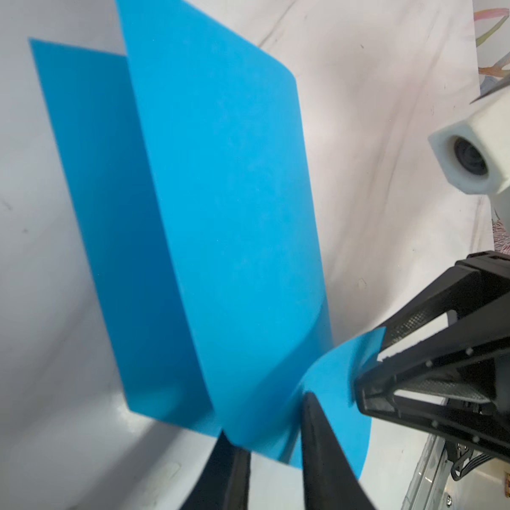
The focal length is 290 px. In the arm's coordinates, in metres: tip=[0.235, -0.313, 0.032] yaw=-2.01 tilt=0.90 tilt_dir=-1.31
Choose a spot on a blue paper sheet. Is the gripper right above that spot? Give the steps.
Blue paper sheet: at (178, 130)
Where the gripper would land: (274, 413)
Offset right in the image ≈ -0.038 m
Offset up in the image ≈ 0.075 m
Image right, in the arm's axes = (cos(yaw), sin(yaw)) = (cos(-2.01), sin(-2.01)) = (-0.425, -0.905)
Image up, in the arm's axes = (-sin(yaw), cos(yaw)) = (0.905, -0.425)
Move = offset right * image right + offset up * image up = -0.038 * (-0.425, -0.905) + 0.075 * (0.905, -0.425) = (0.084, 0.003) m
New position = tip + move = (0.235, -0.313) + (0.084, 0.003) = (0.319, -0.310) m
Length of the move = sqrt(0.084^2 + 0.003^2) = 0.084 m
Lined up (within 0.02 m)? 0.084 >= 0.02, so no
